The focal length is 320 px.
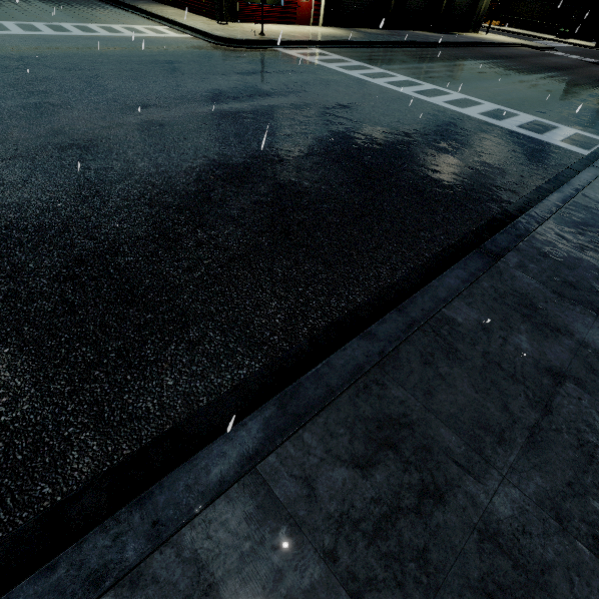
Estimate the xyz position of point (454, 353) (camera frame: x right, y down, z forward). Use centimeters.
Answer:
(154, 53, 316)

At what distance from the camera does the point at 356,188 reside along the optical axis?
20.0ft

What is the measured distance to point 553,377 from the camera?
3.07 meters

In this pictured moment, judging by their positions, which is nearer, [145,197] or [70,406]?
[70,406]

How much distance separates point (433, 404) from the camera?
2741 millimetres

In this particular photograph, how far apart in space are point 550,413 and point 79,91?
11578mm

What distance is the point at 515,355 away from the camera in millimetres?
3218

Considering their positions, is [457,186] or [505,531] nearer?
[505,531]

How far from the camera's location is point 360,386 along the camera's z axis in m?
2.80

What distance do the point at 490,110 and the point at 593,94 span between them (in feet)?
34.7

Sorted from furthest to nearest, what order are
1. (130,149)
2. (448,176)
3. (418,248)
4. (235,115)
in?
1. (235,115)
2. (448,176)
3. (130,149)
4. (418,248)

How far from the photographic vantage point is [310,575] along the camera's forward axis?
1.87 m

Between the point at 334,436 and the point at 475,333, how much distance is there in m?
1.98

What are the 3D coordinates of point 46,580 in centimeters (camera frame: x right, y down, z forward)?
(-137, 152, 175)

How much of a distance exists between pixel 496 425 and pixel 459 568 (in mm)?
1143

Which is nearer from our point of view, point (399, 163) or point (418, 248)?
point (418, 248)

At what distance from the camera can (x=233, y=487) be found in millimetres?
2161

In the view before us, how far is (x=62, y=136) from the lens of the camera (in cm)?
640

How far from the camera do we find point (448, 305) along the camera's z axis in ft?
12.0

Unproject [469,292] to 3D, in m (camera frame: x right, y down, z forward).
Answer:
(2.06, -0.08, 3.84)

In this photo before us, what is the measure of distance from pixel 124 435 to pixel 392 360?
7.81 ft

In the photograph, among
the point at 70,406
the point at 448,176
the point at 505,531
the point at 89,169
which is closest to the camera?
the point at 505,531

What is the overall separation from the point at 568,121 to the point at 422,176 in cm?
978
